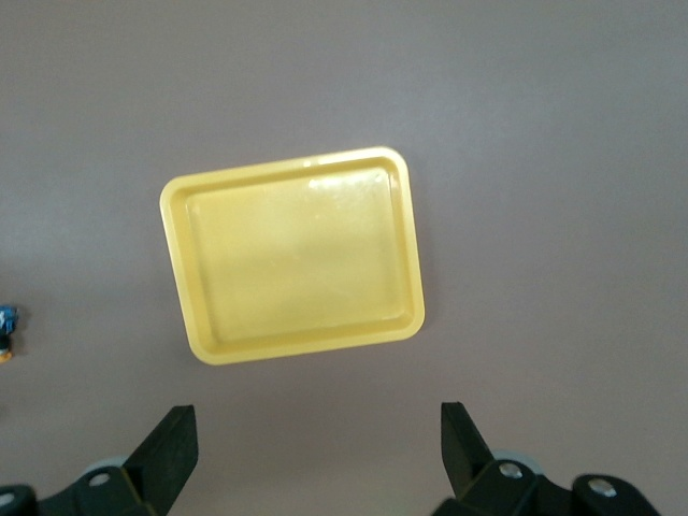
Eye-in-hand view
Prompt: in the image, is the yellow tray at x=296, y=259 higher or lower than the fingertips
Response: higher

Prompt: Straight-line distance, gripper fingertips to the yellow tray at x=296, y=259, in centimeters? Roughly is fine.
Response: roughly 43 centimeters

